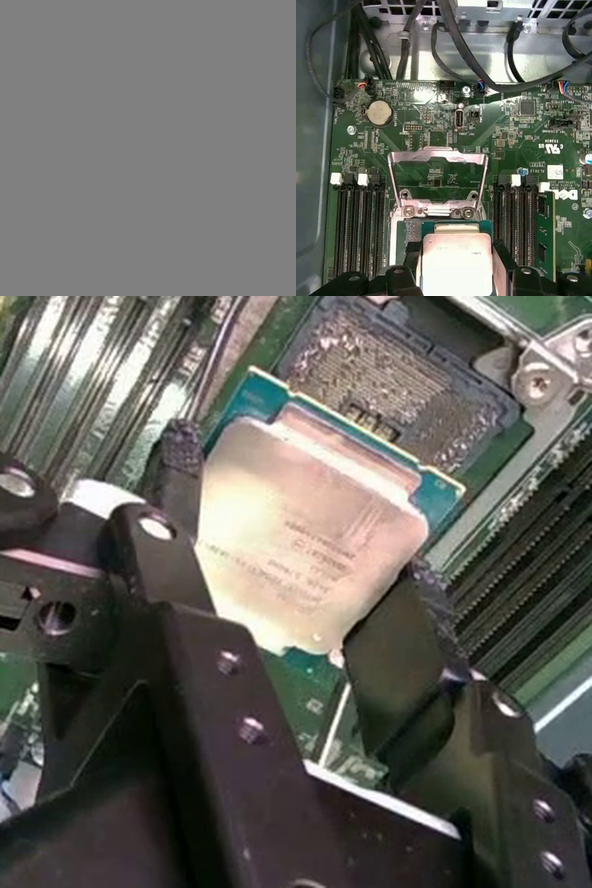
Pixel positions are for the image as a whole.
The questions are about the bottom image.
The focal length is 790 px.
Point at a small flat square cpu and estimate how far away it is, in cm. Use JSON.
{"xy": [316, 502], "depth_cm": 14.1}
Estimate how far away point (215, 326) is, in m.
0.166
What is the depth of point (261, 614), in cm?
15.6
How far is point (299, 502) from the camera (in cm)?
14.1
